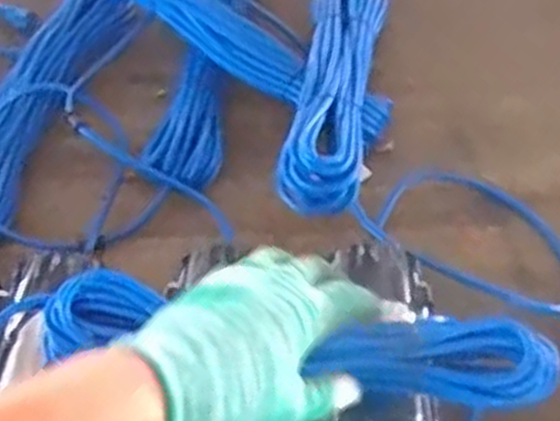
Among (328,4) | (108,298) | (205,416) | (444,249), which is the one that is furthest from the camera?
(328,4)

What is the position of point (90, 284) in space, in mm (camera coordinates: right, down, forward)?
(-133, 52, 622)

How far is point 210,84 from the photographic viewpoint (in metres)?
0.823

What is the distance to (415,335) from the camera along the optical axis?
1.891ft

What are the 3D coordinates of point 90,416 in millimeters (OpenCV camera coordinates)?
(-89, 97, 413)

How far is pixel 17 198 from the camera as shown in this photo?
0.846 metres

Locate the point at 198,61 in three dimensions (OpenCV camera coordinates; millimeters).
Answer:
(-77, -141, 845)

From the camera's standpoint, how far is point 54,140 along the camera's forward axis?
88.7cm

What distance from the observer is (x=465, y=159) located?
0.832 metres

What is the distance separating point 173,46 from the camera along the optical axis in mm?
944

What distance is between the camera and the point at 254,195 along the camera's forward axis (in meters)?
0.830

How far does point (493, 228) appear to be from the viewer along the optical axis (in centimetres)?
79.1

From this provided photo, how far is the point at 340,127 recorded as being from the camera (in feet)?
2.459

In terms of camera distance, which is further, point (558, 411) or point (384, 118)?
point (384, 118)

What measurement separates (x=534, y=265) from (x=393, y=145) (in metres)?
0.178

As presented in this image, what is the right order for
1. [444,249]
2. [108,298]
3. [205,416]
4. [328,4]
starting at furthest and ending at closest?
1. [328,4]
2. [444,249]
3. [108,298]
4. [205,416]

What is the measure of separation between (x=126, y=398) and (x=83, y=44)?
584 millimetres

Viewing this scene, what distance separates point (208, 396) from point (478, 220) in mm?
435

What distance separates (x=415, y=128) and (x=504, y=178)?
4.07 inches

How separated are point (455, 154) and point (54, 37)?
0.429 meters

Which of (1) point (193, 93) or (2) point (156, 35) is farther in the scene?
(2) point (156, 35)

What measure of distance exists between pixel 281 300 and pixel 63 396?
0.119m

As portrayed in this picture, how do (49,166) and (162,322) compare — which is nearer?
(162,322)
